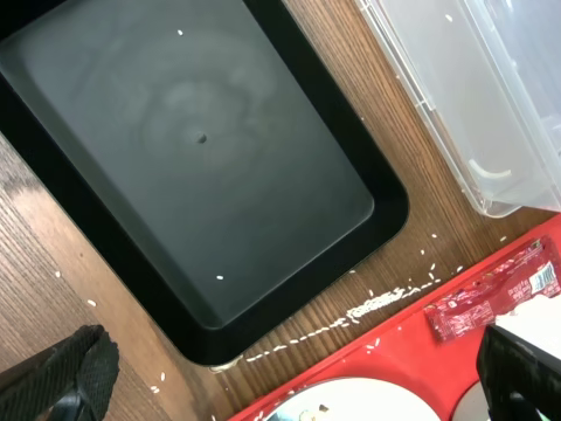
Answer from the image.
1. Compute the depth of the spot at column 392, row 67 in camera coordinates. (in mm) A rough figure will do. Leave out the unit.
300
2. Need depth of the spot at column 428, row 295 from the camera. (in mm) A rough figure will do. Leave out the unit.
313
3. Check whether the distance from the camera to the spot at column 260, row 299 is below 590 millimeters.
Yes.
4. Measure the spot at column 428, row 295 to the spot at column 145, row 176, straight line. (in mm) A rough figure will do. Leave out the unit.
244
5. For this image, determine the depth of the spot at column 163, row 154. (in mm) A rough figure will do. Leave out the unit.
281
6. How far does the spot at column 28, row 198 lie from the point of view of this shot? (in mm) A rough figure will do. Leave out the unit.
274
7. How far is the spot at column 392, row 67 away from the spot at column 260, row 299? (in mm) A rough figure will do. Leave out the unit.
212
